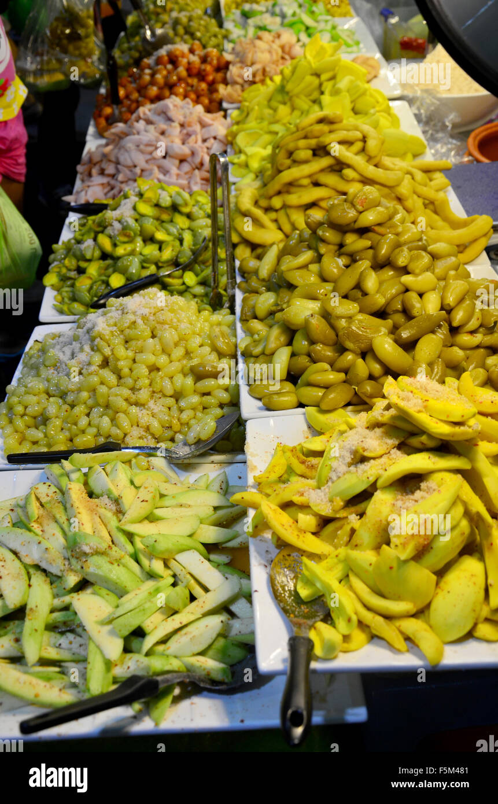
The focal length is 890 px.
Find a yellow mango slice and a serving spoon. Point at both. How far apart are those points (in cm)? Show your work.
Yellow mango slice: pixel (426, 515), depth ≈ 72.1 cm
Serving spoon: pixel (113, 447), depth ≈ 96.4 cm
Difference across the image ≈ 29.3 cm
Depth difference = 96.4 − 72.1 = 24.3 cm
Total distance = √(difference across the image² + depth difference²) = √(29.3² + 24.3²) = 38.1 cm
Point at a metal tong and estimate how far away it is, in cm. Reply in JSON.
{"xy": [227, 231], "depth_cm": 110.3}
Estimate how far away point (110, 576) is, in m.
0.806
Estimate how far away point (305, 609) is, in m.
0.751
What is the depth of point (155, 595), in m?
0.801
